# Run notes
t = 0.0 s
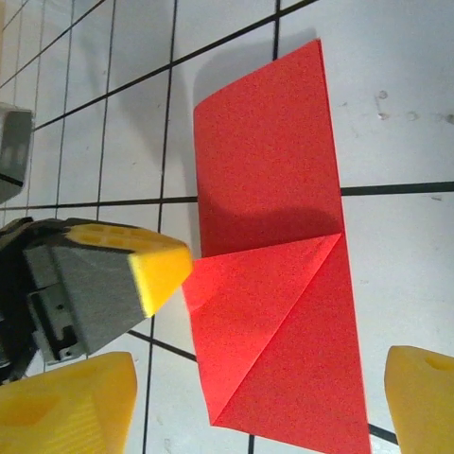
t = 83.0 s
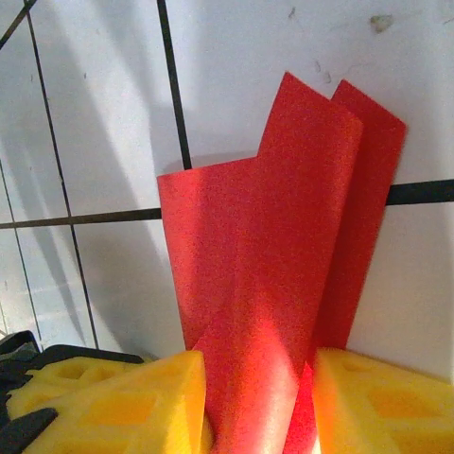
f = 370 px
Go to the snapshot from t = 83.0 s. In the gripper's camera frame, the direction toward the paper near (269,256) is up.
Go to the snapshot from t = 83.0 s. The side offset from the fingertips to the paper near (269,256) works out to 2 mm right.
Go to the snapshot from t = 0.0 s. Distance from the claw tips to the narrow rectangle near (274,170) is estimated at 125 mm.
